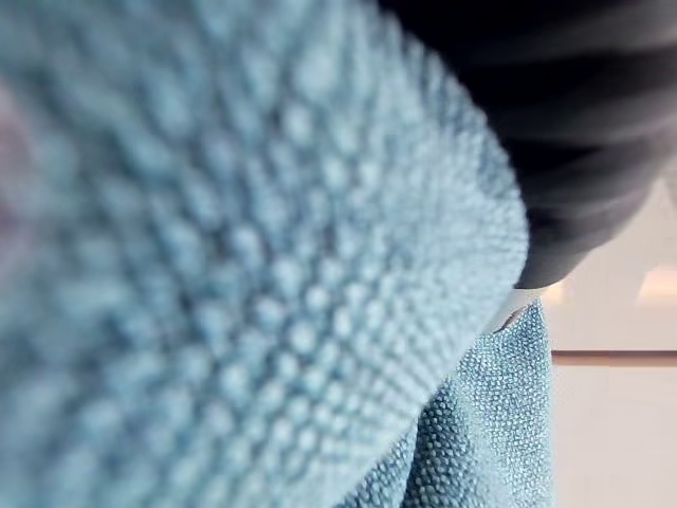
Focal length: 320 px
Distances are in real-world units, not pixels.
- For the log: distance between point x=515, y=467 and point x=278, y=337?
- 0.10 meters
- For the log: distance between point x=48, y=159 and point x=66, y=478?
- 0.04 meters
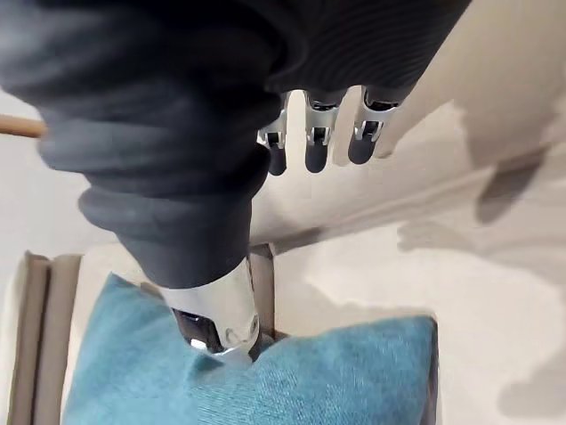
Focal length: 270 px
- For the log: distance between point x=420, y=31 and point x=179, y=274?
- 0.09 meters
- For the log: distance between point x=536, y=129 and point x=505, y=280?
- 0.08 meters
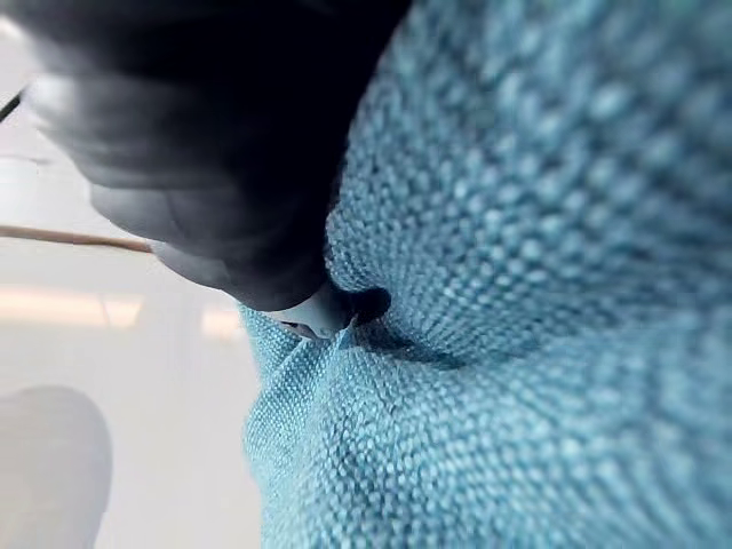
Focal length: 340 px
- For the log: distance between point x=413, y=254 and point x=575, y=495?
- 0.03 meters
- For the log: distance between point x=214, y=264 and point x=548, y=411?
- 0.05 meters
